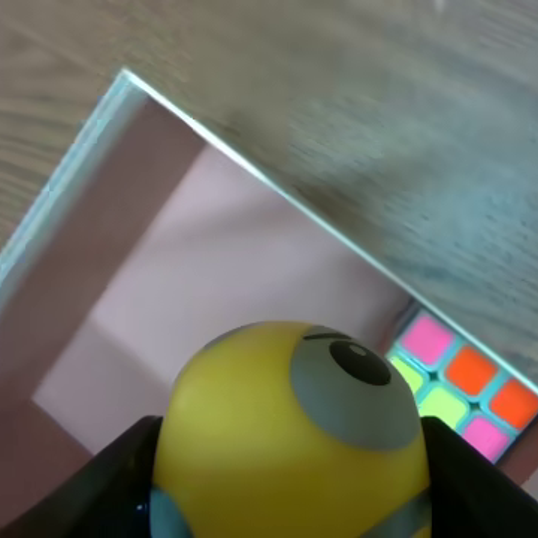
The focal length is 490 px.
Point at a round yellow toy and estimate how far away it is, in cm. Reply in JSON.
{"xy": [290, 449], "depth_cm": 7.0}
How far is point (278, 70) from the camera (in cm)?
24.6
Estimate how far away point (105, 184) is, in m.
0.193
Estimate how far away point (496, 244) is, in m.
0.230
